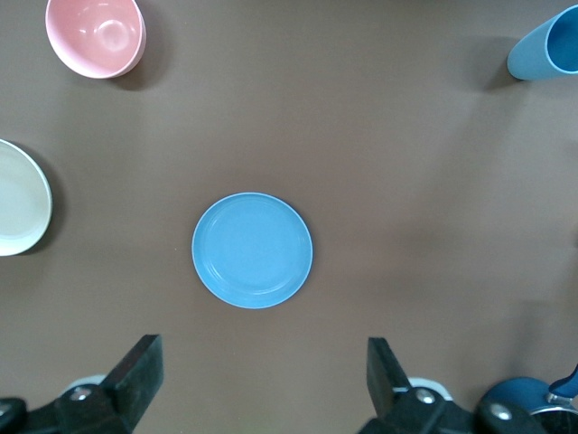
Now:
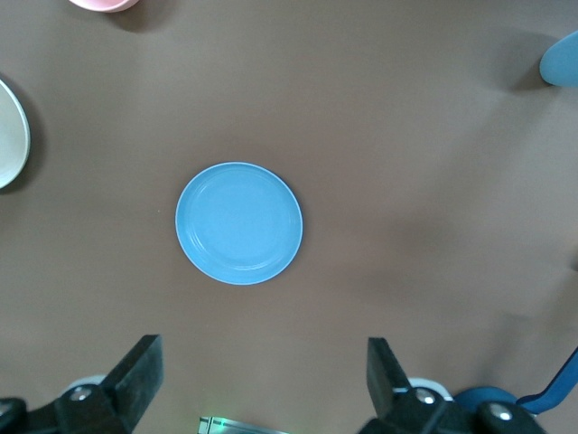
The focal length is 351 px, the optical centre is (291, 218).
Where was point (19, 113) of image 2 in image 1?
[40, 177]
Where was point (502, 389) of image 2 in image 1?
[533, 377]
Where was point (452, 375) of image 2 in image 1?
[481, 370]
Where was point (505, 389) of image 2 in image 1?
[536, 377]
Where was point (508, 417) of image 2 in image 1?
on the gripper
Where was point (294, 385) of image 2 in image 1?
[327, 402]
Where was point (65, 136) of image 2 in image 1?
[83, 192]
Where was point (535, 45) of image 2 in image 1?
[499, 48]
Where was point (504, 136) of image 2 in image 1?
[487, 133]
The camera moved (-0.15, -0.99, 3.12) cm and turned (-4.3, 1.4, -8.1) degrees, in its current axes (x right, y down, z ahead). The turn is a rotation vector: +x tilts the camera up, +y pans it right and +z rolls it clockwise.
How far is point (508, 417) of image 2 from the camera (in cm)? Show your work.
In image 1: it moves with the camera, so can't triangulate
Estimated depth ≈ 9.2 cm
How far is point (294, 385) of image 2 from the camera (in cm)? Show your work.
In image 1: (327, 402)
Lens distortion: small
With the camera's turn undone = (327, 402) rotated by (4.3, -1.4, 8.1) degrees = (294, 372)
Disparity in y = 372 - 385 = -13 px
Pixels from centre = 372 - 218 = 154 px
Depth = (focal length × move down - pixels from centre × move ahead) / disparity = (351 × (-0.99) - 154 × 3.12) / (-13) = (-347.49 - 480.48) / (-13) = -827.97 / (-13) = 63.7 cm
